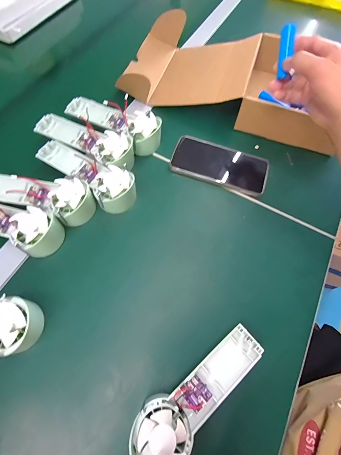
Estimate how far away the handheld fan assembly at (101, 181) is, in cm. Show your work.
Edges: (48, 141), (132, 206)
Actual span ≈ 17.1 cm
Span in the image = √((132 - 48)² + (206 - 141)²) = 106 px
Focal length ≈ 250 px
Depth = focal length × actual span / span in the image = 250 × 17.1 / 106 = 40.3 cm
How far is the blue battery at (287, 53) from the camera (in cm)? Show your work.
Edges: (289, 22), (282, 79)
Actual span ≈ 7.9 cm
Span in the image = √((289 - 282)² + (79 - 22)²) = 57 px
Depth = focal length × actual span / span in the image = 250 × 7.9 / 57 = 34.6 cm
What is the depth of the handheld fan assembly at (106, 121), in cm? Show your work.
Edges: (72, 99), (158, 149)
Actual span ≈ 17.5 cm
Span in the image = √((158 - 72)² + (149 - 99)²) = 99 px
Depth = focal length × actual span / span in the image = 250 × 17.5 / 99 = 44.2 cm
